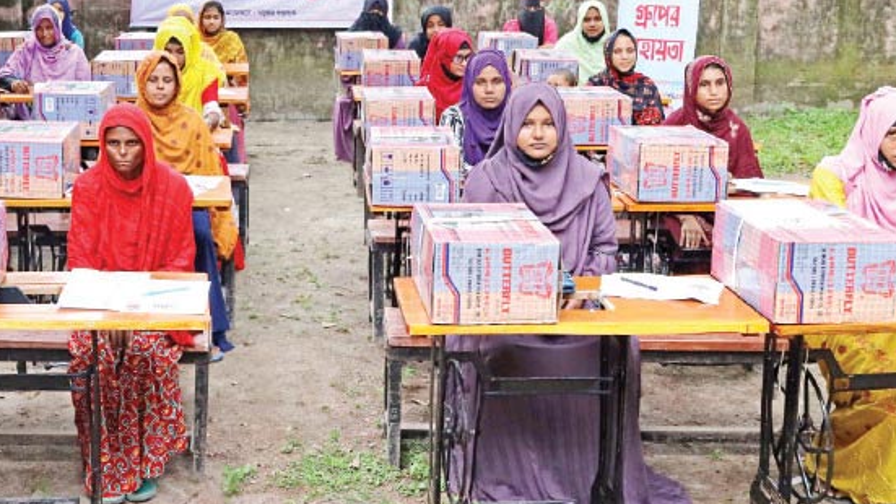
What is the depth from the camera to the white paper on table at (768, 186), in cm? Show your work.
Opposite edges: (728, 186), (809, 189)
Real size parallel to the image plane ~ 38.2 cm
Size in pixels = sqrt((809 - 728)**2 + (189 - 186)**2) = 81 px
Focal length ~ 1220 px
Depth = focal length * real size / size in pixels = 1220 * 38.2 / 81 = 575.4 cm
